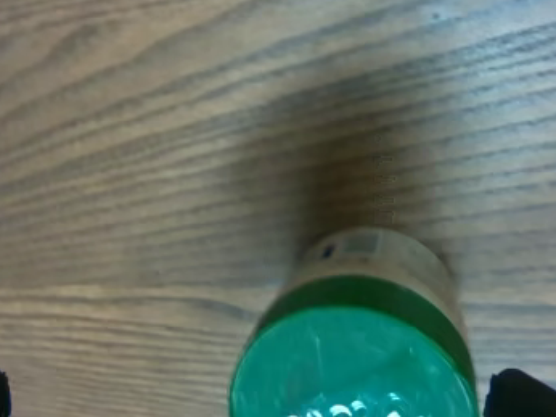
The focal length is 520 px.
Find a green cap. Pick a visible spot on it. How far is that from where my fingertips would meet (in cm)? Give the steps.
Where the fingertips would meet: at (256, 394), depth ≈ 9.5 cm
Green cap: at (355, 412), depth ≈ 12.8 cm
Forward = object depth − fingertip depth = 12.8 − 9.5 = 3.3 cm
Right of the fingertips ≈ 2.4 cm
Down from the fingertips ≈ 1.7 cm
Straight-line distance = √(forward² + right² + down²) = √(3.3² + 2.4² + 1.7²) = 4.4 cm
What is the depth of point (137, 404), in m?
0.256
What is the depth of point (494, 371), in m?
0.205
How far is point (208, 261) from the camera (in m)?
0.230
